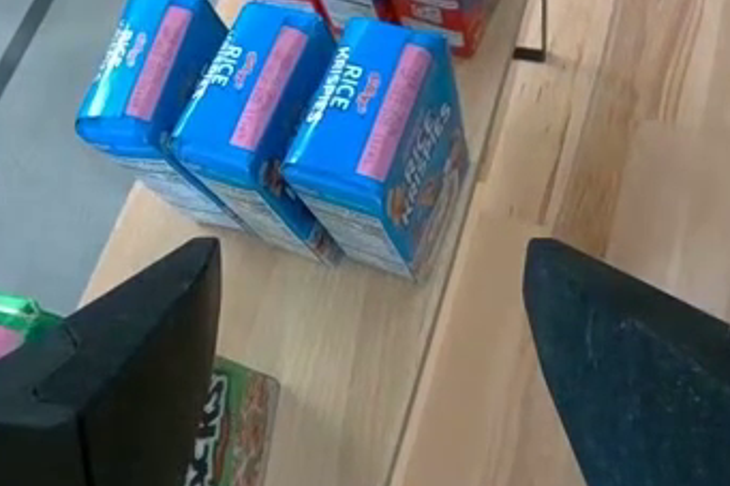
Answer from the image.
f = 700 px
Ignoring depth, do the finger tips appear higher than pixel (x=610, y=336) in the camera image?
yes

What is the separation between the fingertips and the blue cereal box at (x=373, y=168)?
approx 13.7 cm

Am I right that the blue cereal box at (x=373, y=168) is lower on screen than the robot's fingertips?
no

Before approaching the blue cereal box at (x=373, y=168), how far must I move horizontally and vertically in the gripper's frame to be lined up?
right 0.9 cm, down 3.4 cm

